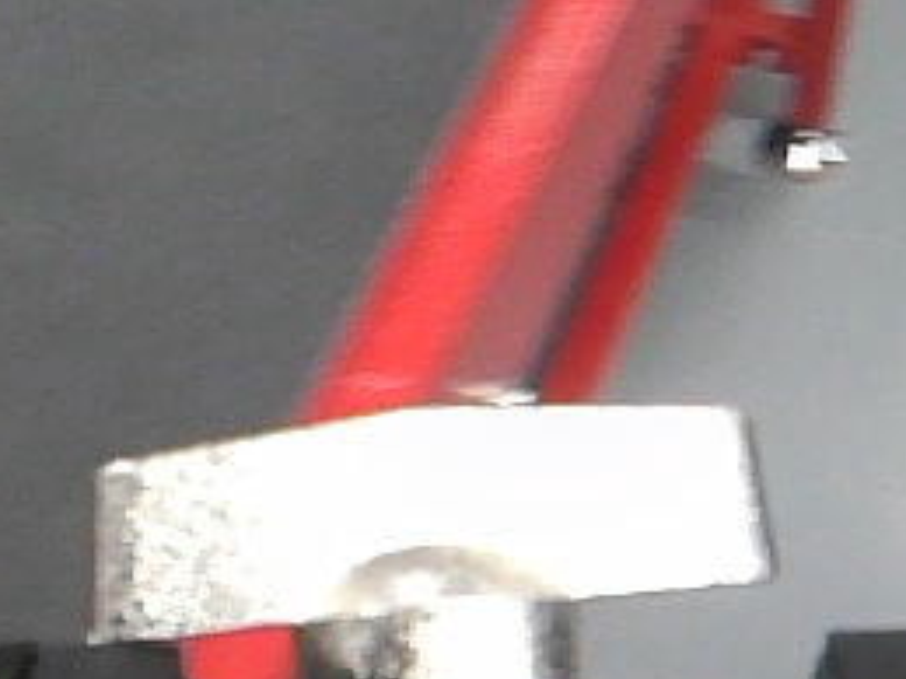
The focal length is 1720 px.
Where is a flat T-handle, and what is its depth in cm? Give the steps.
Position in the image: (428, 523)
Endpoints: (95, 584), (768, 532)
Size in the image = sqrt((768 - 95)^2 + (584 - 532)^2) = 675 px
Real size ≈ 5.1 cm
Distance from the camera = focal length * real size / size in the image = 1720 * 5.1 / 675 = 13.0 cm
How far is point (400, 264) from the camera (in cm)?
53.2
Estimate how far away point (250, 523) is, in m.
0.126
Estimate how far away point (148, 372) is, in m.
0.509
